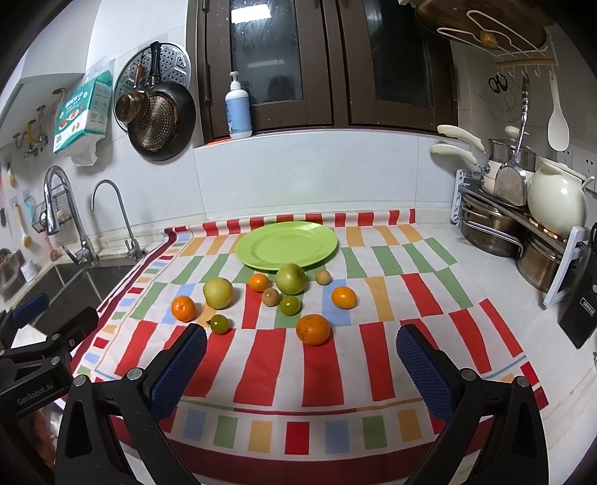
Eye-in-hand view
Wider than 55 mm? I mean the large orange at x=312, y=327. Write 1 for yes and 0 for no.

0

How far apart, point to point, are the green plate at x=301, y=243 and the large orange at x=312, y=327 in mm? Just the number.

271

